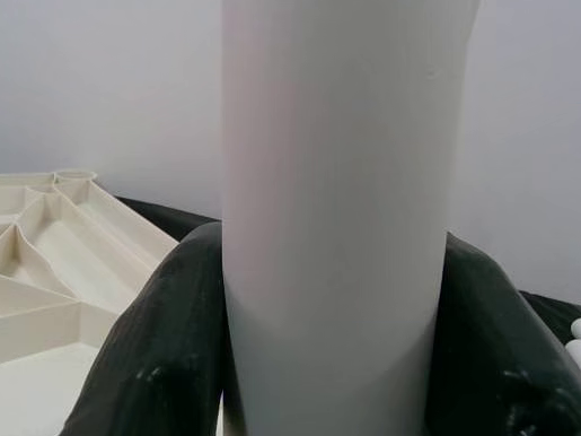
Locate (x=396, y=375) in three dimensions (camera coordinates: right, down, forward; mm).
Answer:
(15, 23, 67)

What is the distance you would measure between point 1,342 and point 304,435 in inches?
11.40

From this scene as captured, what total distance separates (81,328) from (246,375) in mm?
290

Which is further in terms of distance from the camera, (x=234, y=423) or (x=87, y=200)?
(x=87, y=200)

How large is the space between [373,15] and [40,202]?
534 millimetres

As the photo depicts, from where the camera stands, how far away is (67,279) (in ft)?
1.275

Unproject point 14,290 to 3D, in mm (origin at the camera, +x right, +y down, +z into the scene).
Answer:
(-199, 52, 325)

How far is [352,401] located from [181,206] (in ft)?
1.877

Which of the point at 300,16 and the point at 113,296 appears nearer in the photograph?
the point at 300,16

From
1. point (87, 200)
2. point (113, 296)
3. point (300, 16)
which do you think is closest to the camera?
point (300, 16)

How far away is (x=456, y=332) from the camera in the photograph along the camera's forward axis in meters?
0.065

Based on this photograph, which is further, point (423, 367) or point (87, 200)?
point (87, 200)

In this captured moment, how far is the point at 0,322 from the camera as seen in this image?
289 mm

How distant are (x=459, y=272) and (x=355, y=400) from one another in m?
0.024

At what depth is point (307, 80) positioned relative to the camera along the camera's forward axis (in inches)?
2.23

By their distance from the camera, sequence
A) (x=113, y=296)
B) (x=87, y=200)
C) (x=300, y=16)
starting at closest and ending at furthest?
1. (x=300, y=16)
2. (x=113, y=296)
3. (x=87, y=200)

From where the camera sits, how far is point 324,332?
63 mm

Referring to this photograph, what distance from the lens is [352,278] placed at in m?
0.061

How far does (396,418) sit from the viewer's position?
7.0cm

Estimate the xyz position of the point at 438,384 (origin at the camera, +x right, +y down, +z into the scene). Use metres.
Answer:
(0.022, 0.025, 0.070)

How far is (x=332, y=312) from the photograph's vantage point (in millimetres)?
62

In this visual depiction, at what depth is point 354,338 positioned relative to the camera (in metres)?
0.063
